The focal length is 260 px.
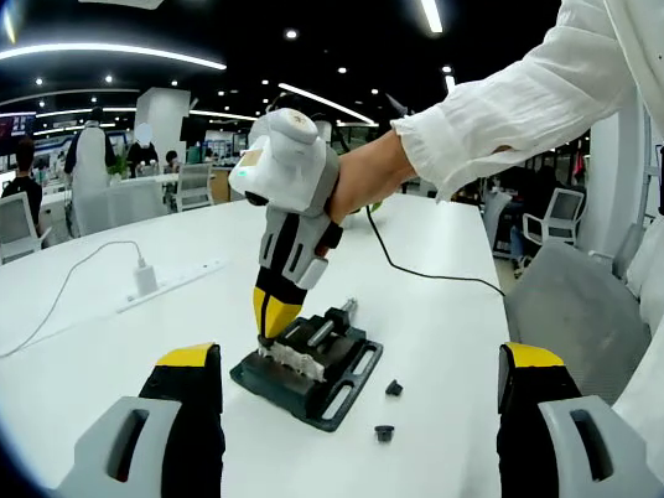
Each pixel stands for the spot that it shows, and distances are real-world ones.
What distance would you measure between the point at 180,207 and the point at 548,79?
3.262m

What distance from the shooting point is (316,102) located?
16.770ft

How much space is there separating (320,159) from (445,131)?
0.367ft

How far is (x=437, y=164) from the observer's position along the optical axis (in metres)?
0.208

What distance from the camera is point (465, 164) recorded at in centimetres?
19.8

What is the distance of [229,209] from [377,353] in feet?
3.243

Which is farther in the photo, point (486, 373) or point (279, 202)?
point (486, 373)

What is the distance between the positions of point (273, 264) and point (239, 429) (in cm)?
17.4

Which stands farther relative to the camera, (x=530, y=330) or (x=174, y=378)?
(x=530, y=330)

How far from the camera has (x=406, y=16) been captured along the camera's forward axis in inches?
82.62

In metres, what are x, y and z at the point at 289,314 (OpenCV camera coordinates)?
(-0.040, 0.060, 0.235)

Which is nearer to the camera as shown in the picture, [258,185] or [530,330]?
[258,185]

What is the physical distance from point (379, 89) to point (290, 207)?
18.504ft

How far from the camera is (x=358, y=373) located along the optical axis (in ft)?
0.945

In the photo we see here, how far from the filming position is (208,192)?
299.5cm

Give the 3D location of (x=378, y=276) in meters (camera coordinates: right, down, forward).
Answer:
(0.099, 0.060, 0.552)

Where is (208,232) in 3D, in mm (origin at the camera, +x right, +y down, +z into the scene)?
(-398, -50, 777)

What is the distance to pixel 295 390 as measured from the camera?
21.2 centimetres

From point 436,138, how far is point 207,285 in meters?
0.459

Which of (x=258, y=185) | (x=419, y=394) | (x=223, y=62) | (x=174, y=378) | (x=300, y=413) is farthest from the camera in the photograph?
(x=223, y=62)

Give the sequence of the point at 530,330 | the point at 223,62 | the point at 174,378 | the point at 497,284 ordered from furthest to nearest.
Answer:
the point at 223,62
the point at 497,284
the point at 530,330
the point at 174,378

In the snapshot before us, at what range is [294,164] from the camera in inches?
7.41

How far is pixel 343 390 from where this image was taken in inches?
10.33
